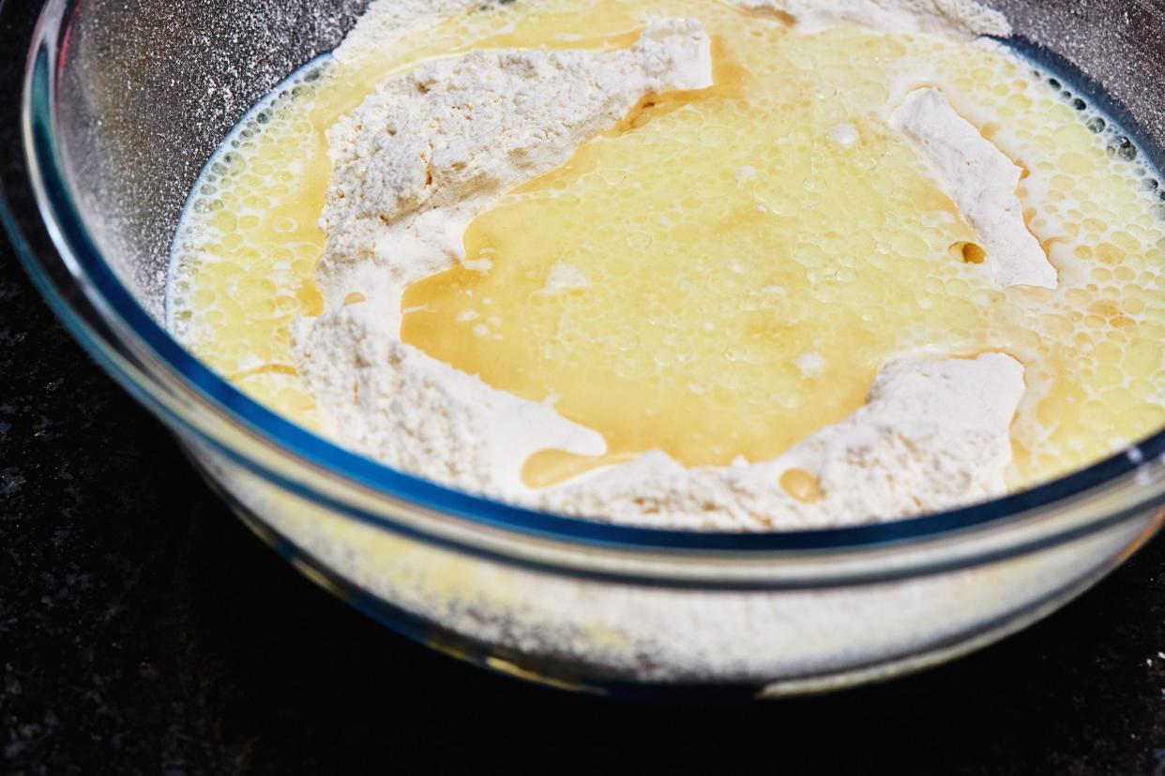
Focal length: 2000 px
Report the depth value at the dry flour clump @ [976, 186]. [inches] Tell me briefly.

Estimated at 14.0 inches.

